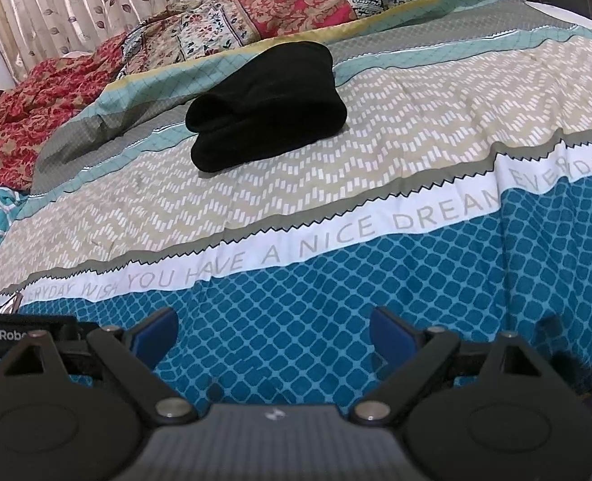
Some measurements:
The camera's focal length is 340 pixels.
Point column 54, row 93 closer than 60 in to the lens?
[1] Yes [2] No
[1]
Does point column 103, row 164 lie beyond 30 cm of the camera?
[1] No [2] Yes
[2]
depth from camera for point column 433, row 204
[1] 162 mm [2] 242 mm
[2]
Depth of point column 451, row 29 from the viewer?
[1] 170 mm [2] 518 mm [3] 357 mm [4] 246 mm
[2]
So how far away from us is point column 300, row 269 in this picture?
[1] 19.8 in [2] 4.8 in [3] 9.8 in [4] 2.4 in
[3]
